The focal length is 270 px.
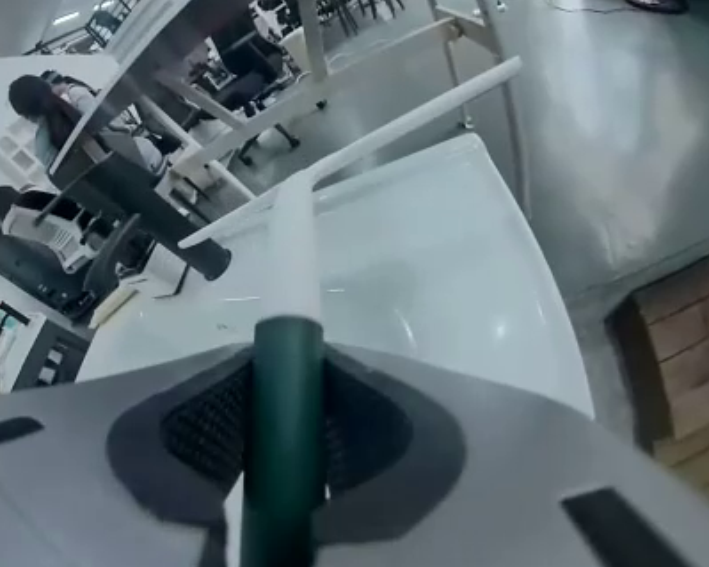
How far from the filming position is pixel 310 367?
3.95 inches

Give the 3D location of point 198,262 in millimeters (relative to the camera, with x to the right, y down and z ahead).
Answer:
(-169, -17, 262)

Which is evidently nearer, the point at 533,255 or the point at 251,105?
the point at 533,255

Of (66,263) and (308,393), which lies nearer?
(308,393)

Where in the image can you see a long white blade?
(418,114)

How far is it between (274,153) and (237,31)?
75.8 cm

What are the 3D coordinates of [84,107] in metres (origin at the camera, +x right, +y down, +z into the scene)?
(-1.064, -0.648, 0.564)

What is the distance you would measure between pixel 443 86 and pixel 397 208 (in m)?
1.22

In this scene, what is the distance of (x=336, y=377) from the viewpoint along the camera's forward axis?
0.10m

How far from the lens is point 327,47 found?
2.07 m

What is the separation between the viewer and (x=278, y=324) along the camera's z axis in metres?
0.10

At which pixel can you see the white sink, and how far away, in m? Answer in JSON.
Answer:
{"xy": [470, 279], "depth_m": 0.173}

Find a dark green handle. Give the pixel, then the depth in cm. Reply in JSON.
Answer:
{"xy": [281, 455], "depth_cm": 8.8}

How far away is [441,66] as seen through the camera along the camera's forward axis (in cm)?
110.3

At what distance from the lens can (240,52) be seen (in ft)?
3.08

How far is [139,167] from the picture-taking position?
0.82 metres

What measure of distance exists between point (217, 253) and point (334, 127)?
124.8 centimetres

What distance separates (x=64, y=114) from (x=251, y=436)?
1.28m

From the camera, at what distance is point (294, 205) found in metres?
0.12

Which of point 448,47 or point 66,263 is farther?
point 66,263
